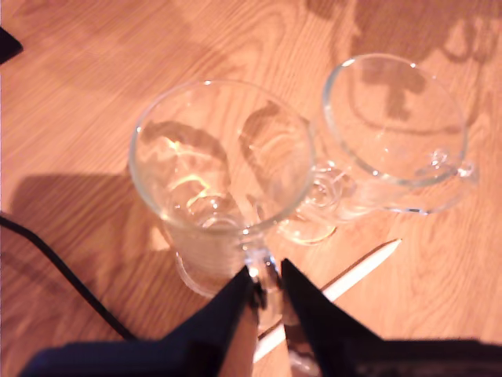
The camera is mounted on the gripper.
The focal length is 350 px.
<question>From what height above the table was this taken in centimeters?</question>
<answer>22 cm.</answer>
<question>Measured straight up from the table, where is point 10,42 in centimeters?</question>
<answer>0 cm.</answer>
